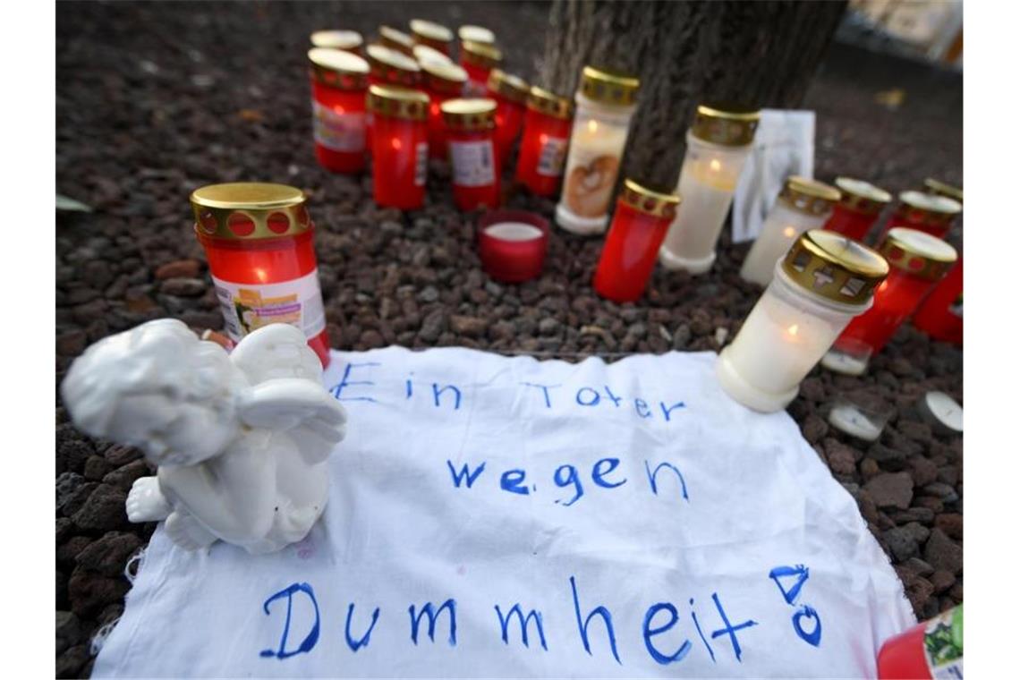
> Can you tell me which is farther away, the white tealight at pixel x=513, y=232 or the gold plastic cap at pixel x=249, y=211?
The white tealight
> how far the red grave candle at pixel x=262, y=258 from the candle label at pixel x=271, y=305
Around 1 in
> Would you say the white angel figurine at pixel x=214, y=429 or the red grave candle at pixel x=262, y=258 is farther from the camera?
The red grave candle
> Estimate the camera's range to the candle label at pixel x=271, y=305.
Around 14 in
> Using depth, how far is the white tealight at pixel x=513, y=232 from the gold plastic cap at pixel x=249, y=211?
Around 10 in
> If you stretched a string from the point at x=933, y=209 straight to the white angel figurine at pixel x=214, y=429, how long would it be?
Around 23 in
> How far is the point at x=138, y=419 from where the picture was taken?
Around 9 in
